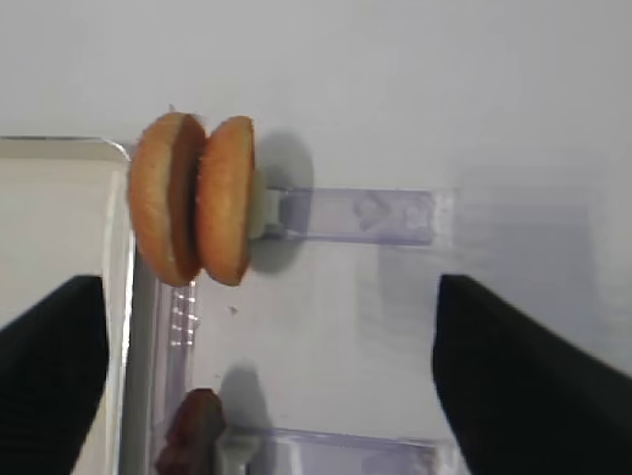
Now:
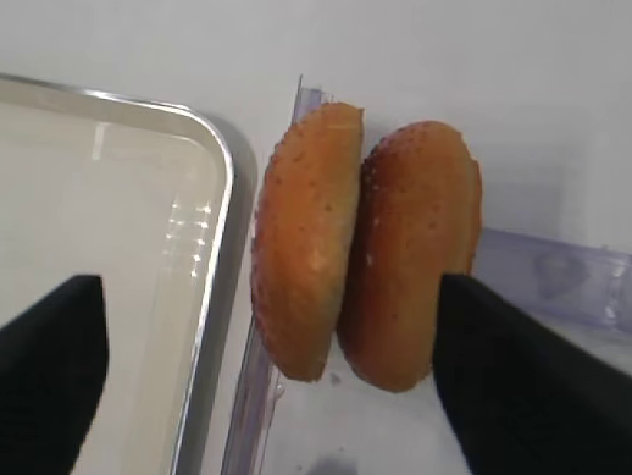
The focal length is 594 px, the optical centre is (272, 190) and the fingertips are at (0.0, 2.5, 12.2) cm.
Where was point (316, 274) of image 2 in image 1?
[149, 203]
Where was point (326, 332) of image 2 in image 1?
[164, 239]
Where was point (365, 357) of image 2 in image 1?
[206, 260]
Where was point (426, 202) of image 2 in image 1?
[220, 158]
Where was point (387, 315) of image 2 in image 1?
[207, 228]
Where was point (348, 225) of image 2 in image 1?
[164, 174]
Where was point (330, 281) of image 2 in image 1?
[157, 206]
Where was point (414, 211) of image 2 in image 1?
[214, 166]
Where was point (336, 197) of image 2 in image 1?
[156, 159]
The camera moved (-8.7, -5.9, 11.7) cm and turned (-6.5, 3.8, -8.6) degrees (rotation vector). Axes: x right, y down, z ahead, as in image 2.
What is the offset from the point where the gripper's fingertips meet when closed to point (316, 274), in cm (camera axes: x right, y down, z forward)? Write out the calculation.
In image 1: (149, 203)
Lens distortion: small
With the camera's turn undone = (149, 203) rotated by (6.5, -3.8, 8.6) degrees = (111, 113)
Disparity in x = 111 - 316 = -205 px
Pixels from centre = 111 - 272 = -161 px
Depth = (focal length * move right - pixels from centre * move ahead) / disparity = (594 * (-8.7) - (-161) * 11.7) / (-205) = (-5167.8 - (-1883.7)) / (-205) = -3284.1 / (-205) = 16.0 cm
Right of the camera = (x - centre x) * depth / focal length = (316 - 272) * 16.0 / 594 = 1.2 cm
Down from the camera = (y - centre y) * depth / focal length = (274 - 190) * 16.0 / 594 = 2.3 cm
From the fingertips = (right, down, depth) - fingertips = (1.2, 2.3, 16.0) - (0.0, 2.5, 12.2) = (1.2, -0.2, 3.8) cm
Between the fingers? no
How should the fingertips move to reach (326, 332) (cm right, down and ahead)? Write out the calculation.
In image 1: (164, 239)
Lens distortion: small
With the camera's turn undone = (164, 239) rotated by (6.5, -3.8, 8.6) degrees = (122, 152)
Disparity in x = 122 - 326 = -204 px
Pixels from centre = 122 - 272 = -150 px
Depth = (focal length * move right - pixels from centre * move ahead) / disparity = (594 * (-8.7) - (-150) * 11.7) / (-204) = (-5167.8 - (-1755)) / (-204) = -3412.8 / (-204) = 16.7 cm
Right of the camera = (x - centre x) * depth / focal length = (326 - 272) * 16.7 / 594 = 1.5 cm
Down from the camera = (y - centre y) * depth / focal length = (332 - 190) * 16.7 / 594 = 4.0 cm
From the fingertips = (right, down, depth) - fingertips = (1.5, 4.0, 16.7) - (0.0, 2.5, 12.2) = (1.5, 1.5, 4.5) cm
Between the fingers? no
